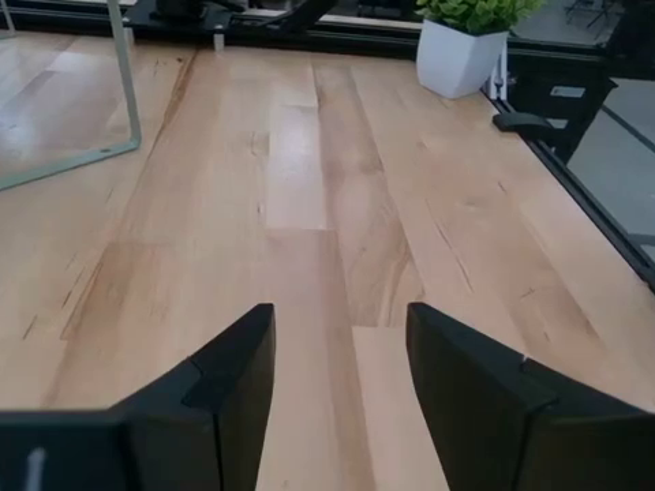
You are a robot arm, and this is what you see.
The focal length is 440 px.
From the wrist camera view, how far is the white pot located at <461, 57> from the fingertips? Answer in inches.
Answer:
About 16.6 inches
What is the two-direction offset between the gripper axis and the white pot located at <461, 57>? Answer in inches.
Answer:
Right by 5.8 inches, then up by 3.4 inches
